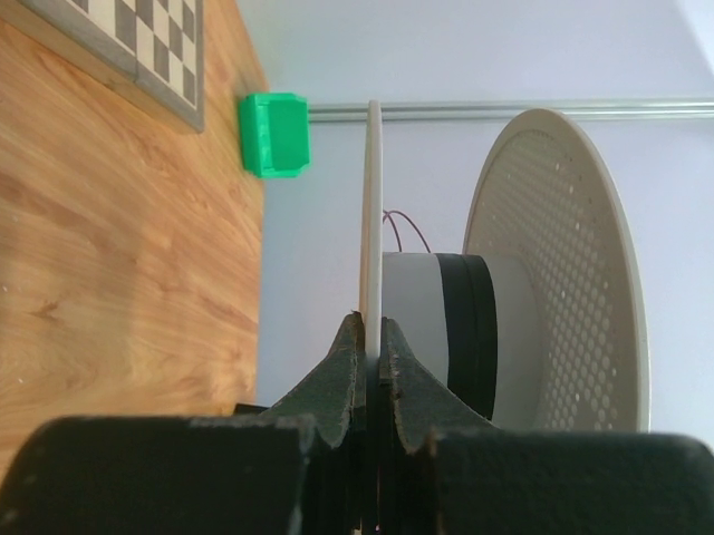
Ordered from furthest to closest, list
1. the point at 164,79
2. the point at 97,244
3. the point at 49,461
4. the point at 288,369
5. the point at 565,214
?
1. the point at 288,369
2. the point at 164,79
3. the point at 97,244
4. the point at 565,214
5. the point at 49,461

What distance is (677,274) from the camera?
853mm

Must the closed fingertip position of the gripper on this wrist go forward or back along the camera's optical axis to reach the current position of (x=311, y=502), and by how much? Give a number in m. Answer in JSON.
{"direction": "back", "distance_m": 0.112}

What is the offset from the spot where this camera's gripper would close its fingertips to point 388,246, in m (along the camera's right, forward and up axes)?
(0.056, 0.765, 0.058)

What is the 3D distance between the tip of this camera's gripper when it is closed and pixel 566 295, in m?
0.08

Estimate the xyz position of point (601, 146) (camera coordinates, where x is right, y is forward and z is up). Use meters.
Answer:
(0.476, 0.916, 0.236)

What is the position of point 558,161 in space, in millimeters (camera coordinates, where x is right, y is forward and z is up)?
(81, 191, 43)

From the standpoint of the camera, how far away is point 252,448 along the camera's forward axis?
0.107 ft

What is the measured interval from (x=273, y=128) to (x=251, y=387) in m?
0.42

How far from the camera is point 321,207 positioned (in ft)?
3.05

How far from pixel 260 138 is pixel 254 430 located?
2.346 feet

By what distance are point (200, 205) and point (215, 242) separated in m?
0.06

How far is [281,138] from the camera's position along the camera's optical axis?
2.690 ft

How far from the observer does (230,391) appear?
652 mm

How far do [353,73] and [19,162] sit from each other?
2.252 feet

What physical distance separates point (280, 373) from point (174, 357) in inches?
14.67

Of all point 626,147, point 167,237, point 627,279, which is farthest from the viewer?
point 626,147

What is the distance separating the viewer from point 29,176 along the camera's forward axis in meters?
0.29

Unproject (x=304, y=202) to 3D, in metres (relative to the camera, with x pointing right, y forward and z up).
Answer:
(-0.101, 0.931, 0.125)

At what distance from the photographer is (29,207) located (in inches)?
11.46

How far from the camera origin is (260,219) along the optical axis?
83.4 centimetres

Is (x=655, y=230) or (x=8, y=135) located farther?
(x=655, y=230)

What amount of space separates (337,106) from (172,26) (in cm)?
55.1

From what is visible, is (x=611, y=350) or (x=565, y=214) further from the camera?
(x=565, y=214)

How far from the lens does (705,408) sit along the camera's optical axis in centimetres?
80.0

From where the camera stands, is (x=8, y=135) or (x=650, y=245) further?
(x=650, y=245)

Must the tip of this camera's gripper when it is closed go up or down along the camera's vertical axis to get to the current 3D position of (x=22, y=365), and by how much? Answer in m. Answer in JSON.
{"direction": "down", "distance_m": 0.037}
